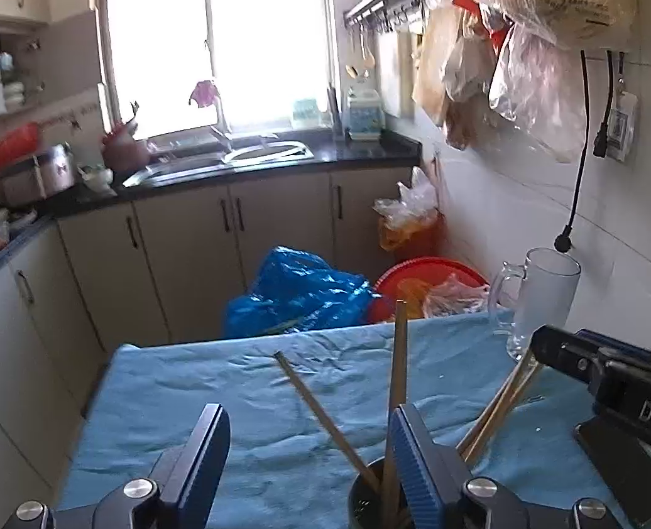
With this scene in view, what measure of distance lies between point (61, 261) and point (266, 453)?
4.461 feet

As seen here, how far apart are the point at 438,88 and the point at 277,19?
115.5cm

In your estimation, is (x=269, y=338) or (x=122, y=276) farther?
(x=122, y=276)

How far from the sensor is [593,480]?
304 millimetres

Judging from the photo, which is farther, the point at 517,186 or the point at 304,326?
the point at 517,186

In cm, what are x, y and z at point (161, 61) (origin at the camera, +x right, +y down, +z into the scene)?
(-80.5, -105.3, 163.8)

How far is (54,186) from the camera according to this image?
122.0 centimetres

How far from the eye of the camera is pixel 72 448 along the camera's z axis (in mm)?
1104

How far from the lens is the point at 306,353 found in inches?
21.07

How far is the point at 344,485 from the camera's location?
34.1 cm

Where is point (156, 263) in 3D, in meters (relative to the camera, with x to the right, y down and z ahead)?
(-0.660, -0.016, 1.419)

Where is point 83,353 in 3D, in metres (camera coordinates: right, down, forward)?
(-1.024, 0.348, 1.370)

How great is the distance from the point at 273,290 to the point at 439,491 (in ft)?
2.889

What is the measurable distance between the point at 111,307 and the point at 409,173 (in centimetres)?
133.9

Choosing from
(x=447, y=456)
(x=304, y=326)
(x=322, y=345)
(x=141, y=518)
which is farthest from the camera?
(x=304, y=326)

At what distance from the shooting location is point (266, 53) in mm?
1711

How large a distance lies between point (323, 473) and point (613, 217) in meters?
0.609

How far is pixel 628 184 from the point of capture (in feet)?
1.578

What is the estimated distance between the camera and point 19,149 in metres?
1.321

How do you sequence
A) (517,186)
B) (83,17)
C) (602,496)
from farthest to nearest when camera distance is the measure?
(83,17) → (517,186) → (602,496)

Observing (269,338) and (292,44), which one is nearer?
(269,338)

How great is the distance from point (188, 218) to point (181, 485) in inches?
54.93

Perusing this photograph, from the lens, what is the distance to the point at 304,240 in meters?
1.474
